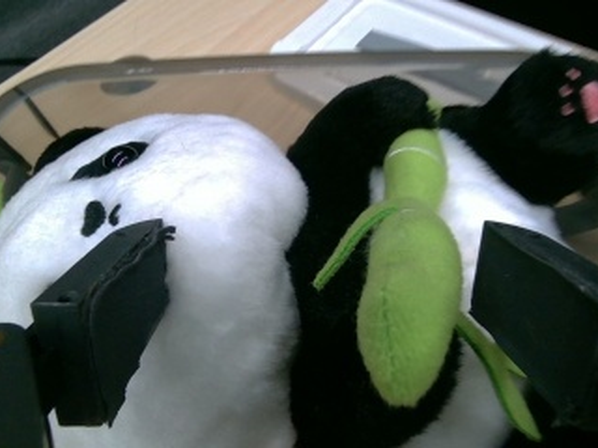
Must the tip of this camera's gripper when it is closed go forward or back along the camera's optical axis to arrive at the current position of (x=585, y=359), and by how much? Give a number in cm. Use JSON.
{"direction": "back", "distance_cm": 4.8}

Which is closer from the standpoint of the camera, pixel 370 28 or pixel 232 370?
pixel 232 370

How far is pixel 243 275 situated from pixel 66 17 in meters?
1.70

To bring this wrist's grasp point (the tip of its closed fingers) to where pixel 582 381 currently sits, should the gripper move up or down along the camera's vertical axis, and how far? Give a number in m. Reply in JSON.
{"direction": "down", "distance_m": 0.018}

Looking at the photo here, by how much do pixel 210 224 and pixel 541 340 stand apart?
76 mm

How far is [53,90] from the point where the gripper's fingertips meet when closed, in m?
0.13

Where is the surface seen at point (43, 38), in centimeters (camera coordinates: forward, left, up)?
(135.4, 87.6, 63.8)

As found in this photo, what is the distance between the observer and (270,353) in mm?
118

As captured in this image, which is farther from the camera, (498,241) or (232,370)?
(232,370)

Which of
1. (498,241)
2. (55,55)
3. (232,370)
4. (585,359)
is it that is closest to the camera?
(585,359)

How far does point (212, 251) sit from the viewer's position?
98 mm

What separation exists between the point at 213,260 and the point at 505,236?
0.07m

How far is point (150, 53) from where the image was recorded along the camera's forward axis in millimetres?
358

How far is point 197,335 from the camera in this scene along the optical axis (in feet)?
0.33

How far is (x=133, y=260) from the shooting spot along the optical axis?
0.08 metres

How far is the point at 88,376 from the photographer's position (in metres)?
0.06

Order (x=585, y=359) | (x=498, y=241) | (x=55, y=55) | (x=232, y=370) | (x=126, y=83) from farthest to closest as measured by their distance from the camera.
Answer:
(x=55, y=55) → (x=126, y=83) → (x=232, y=370) → (x=498, y=241) → (x=585, y=359)

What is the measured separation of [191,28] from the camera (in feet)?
1.23

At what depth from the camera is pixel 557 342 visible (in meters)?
0.07

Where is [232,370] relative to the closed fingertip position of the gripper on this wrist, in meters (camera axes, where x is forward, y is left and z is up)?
(0.000, 0.025, -0.034)

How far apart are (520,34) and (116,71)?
350 millimetres

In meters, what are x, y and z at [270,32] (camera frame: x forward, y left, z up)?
(0.371, 0.027, 0.176)

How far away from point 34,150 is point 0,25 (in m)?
1.69

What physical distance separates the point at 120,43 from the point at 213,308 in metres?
0.35

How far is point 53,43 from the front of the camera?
1.34 metres

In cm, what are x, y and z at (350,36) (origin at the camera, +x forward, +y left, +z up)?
(36.2, -4.5, 16.7)

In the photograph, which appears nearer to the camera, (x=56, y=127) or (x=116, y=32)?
(x=56, y=127)
